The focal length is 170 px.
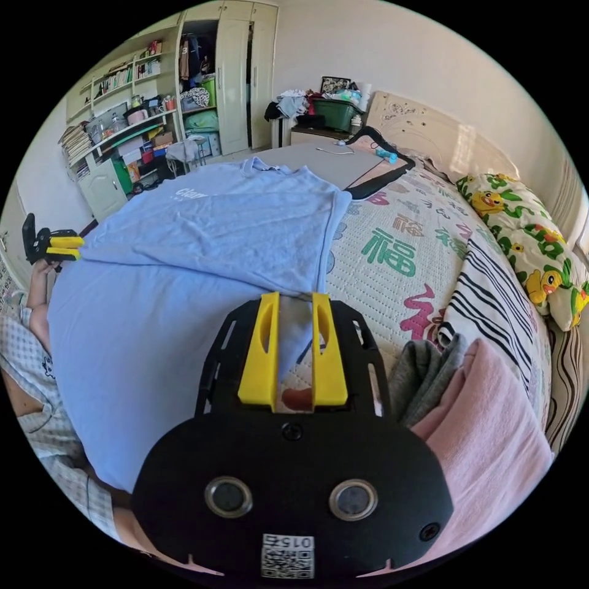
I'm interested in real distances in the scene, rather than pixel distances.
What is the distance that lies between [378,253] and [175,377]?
1.063 feet

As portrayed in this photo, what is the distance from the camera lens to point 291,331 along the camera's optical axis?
18.0cm

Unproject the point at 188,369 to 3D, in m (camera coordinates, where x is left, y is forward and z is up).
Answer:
(0.104, 0.147, -0.071)

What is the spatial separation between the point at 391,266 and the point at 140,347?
14.25 inches

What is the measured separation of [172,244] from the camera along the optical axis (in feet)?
0.759

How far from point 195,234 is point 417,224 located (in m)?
0.472

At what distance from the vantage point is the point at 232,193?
33.0cm

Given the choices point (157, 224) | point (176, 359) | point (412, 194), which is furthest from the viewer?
point (412, 194)

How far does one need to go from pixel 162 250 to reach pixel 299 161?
0.584 m

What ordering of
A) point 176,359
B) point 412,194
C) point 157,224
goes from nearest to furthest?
point 176,359 < point 157,224 < point 412,194

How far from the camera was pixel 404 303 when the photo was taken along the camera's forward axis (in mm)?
209

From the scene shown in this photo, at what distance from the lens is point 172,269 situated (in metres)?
0.210

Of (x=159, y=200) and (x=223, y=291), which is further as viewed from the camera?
(x=159, y=200)

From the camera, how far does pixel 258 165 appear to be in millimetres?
443

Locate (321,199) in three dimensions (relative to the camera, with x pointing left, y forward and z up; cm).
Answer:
(-5.9, 31.3, 19.6)

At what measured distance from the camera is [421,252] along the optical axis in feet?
0.902

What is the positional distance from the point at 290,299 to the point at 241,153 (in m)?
2.745

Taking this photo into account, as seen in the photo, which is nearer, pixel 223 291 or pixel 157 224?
pixel 223 291

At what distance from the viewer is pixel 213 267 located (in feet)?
0.681

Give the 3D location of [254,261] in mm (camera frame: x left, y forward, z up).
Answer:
(49, 218, 47)

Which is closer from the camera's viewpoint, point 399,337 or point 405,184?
point 399,337

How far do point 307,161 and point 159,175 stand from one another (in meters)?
2.325

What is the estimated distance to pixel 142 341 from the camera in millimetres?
154
